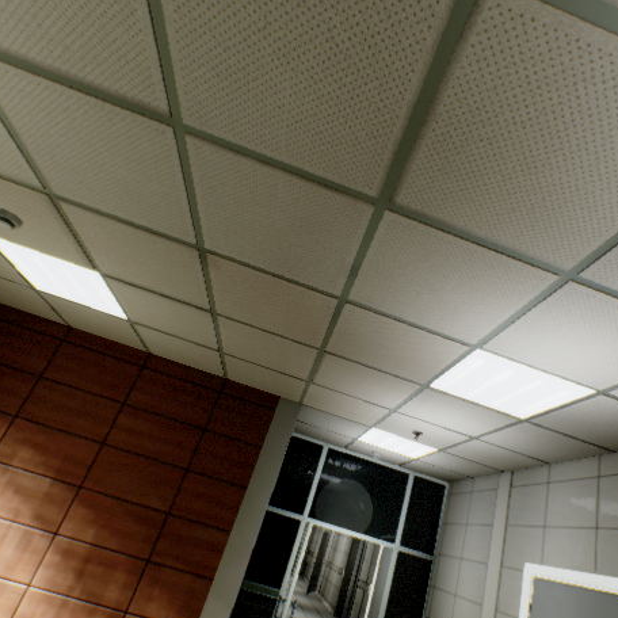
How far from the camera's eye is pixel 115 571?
184 inches

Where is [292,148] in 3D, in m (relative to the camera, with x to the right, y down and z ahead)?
(-0.06, -0.70, 2.01)

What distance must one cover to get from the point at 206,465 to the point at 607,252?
474 centimetres

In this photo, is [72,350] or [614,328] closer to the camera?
[614,328]

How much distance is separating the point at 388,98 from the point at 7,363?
563 centimetres

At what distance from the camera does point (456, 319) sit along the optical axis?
273 cm

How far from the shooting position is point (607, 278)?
1.98 metres

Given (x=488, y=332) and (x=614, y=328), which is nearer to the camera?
(x=614, y=328)

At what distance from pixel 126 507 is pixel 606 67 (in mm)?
5544

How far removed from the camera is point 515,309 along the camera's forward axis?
243 cm

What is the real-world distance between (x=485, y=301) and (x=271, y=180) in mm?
1368

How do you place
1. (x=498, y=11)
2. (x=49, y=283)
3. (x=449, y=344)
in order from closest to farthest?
(x=498, y=11)
(x=449, y=344)
(x=49, y=283)

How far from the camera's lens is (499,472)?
5643 millimetres

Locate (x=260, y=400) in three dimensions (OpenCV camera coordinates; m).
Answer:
(-0.59, 1.21, 5.63)

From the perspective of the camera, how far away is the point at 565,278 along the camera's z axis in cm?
210

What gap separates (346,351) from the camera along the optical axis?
3740 mm

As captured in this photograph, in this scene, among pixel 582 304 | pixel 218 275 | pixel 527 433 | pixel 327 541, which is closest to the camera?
pixel 582 304

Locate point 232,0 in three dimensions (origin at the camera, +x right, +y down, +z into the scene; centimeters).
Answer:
(-24, -101, 157)

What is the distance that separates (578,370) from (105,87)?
3.12m

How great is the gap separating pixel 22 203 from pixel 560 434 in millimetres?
4783

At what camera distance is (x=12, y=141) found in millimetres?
2715

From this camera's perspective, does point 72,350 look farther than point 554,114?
Yes

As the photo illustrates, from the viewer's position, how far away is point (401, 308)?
2.84m
